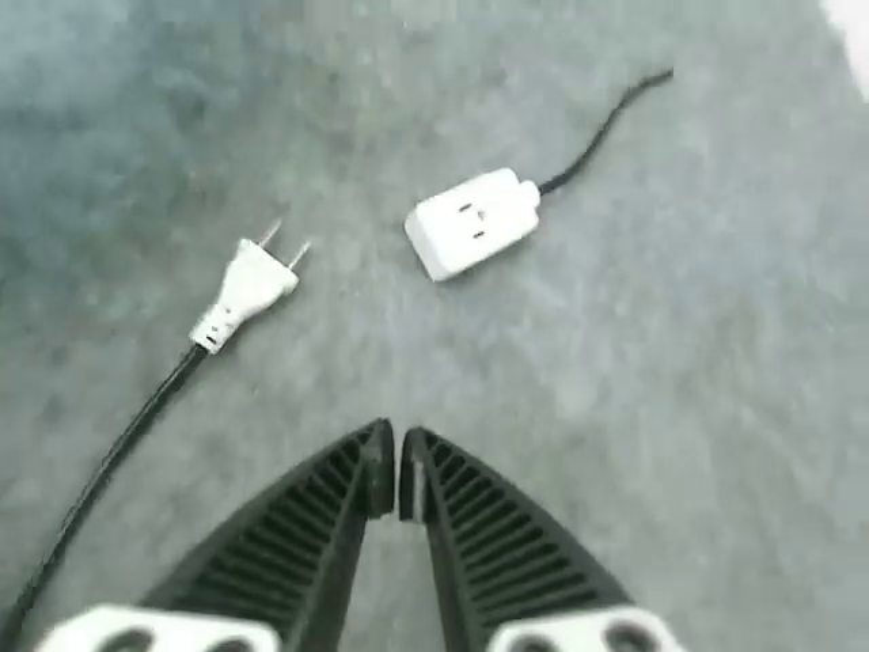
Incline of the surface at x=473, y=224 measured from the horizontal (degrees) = 13 deg
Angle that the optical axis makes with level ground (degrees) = 67 deg
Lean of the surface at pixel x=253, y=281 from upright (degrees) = 82 deg
